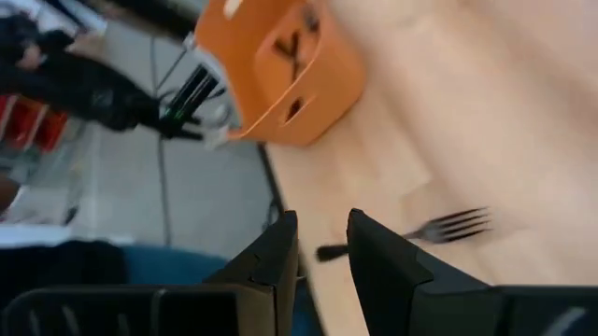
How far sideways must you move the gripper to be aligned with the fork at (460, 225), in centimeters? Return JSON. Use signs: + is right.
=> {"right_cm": 14.6}
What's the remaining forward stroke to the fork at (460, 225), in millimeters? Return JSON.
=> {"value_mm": 156}
